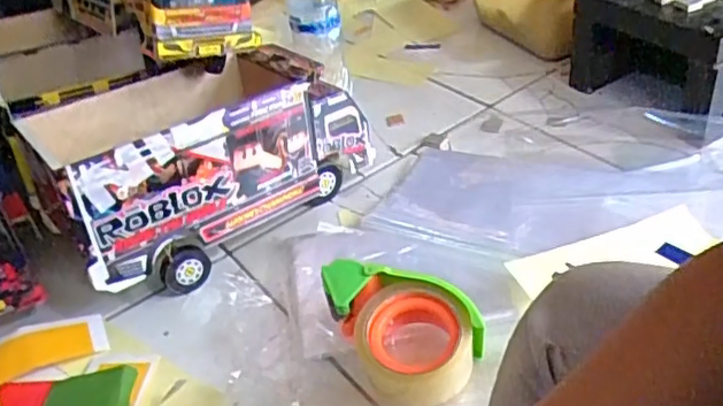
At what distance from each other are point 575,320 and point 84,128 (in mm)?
509

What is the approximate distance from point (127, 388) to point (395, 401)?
0.236 m

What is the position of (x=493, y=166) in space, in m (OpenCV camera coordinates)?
(0.154, -0.043, 0.794)

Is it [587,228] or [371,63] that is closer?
[587,228]

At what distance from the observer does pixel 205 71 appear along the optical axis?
0.707 m

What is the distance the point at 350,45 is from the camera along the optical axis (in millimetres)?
1099

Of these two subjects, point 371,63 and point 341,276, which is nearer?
point 341,276

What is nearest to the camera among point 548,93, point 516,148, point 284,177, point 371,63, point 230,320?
point 230,320

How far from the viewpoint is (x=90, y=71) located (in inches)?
31.92

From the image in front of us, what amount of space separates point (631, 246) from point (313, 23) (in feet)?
1.417

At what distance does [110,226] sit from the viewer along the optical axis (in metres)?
0.599

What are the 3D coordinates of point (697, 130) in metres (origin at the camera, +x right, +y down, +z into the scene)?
(0.372, -0.080, 0.754)

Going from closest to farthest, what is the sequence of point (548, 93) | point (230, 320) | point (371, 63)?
point (230, 320), point (548, 93), point (371, 63)

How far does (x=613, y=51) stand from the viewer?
86.2 centimetres

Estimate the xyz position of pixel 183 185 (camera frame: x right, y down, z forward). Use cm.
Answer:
(-16.2, -1.6, 62.8)

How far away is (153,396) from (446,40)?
725mm

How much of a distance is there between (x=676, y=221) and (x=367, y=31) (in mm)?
656

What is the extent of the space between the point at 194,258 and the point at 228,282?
1.74 inches

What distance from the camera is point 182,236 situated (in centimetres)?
65.7

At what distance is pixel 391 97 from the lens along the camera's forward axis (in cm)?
94.1

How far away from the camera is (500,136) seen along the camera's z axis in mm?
845

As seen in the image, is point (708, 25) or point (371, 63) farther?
point (371, 63)

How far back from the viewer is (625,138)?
787mm
